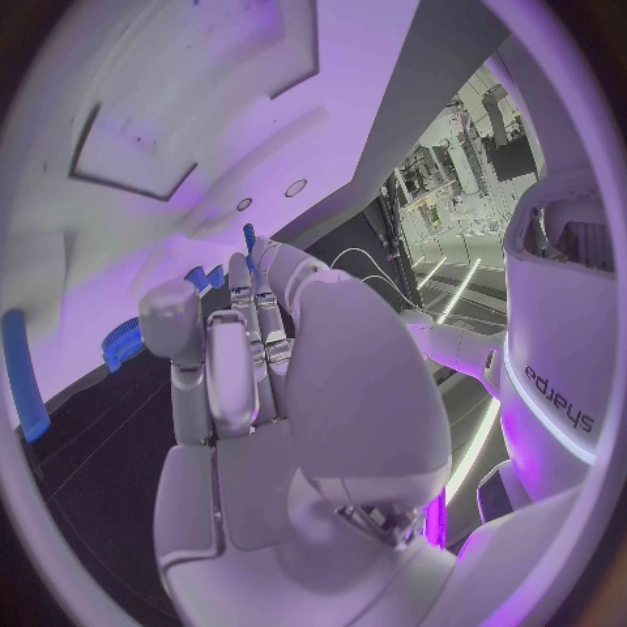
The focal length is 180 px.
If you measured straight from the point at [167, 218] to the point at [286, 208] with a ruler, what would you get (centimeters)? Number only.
12.9
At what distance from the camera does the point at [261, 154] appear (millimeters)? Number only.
82
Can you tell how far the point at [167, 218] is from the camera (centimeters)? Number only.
7.6
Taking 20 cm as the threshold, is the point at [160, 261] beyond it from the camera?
No.
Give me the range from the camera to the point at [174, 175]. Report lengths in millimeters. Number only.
42
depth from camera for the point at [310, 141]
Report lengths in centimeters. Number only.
9.8
